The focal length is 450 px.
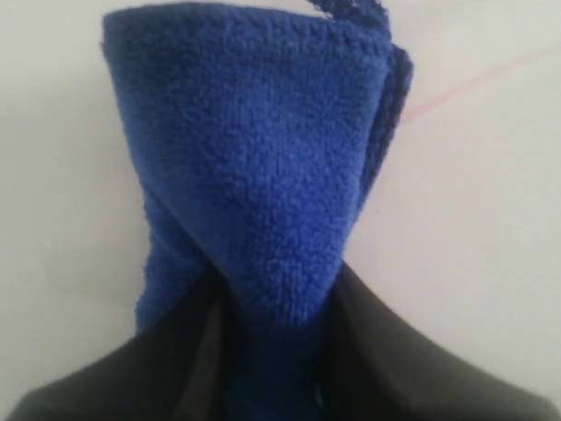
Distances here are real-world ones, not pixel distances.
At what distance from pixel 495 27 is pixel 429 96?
0.100 ft

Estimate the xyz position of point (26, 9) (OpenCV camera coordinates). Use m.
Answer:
(-0.072, -0.057, 0.128)

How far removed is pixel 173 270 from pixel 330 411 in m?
0.049

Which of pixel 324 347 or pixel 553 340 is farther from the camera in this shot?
pixel 553 340

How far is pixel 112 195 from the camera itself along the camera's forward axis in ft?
0.449

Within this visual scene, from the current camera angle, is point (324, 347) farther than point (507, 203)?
No

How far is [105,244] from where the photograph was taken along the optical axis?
13.8 cm

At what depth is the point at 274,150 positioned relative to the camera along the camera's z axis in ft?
0.287

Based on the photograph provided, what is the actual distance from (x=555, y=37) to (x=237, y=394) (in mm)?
147

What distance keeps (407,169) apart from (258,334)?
0.078 m

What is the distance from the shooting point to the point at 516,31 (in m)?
0.147

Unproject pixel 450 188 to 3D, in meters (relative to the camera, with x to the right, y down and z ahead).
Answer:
(0.056, -0.007, 0.151)

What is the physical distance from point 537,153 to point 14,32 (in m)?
0.167

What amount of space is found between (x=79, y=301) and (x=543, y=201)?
0.504ft

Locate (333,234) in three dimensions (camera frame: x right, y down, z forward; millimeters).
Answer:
(11, 5, 98)

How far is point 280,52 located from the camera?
0.083m

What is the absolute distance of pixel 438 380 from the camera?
0.063 meters

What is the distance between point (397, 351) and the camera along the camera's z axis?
74mm

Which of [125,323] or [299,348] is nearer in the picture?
[299,348]

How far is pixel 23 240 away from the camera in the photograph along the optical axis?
13.5 centimetres

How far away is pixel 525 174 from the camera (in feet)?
0.505
